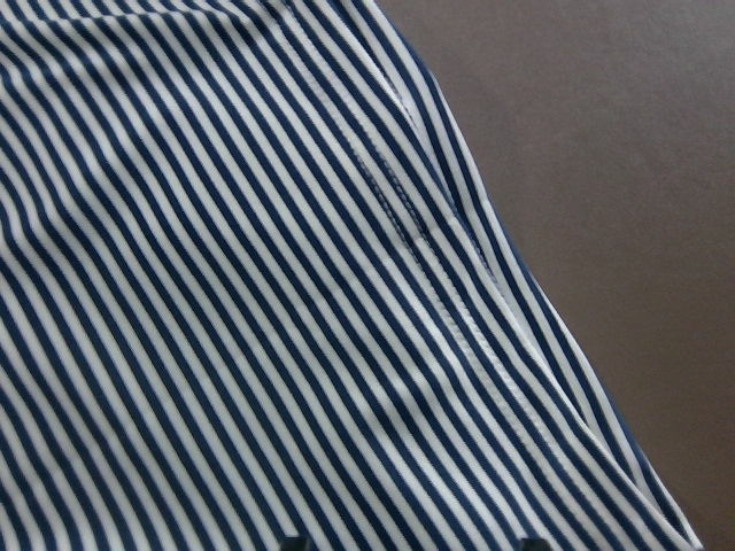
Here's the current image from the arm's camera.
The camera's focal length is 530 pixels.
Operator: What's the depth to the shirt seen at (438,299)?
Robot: 0.170 m, roughly.
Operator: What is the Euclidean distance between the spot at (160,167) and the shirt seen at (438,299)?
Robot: Approximately 0.101 m.
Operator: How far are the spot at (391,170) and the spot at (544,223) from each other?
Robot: 0.057 m or so.
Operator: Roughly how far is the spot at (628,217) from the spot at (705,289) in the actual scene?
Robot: Best guess: 0.035 m.
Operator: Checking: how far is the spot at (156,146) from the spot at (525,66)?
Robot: Close to 0.135 m.
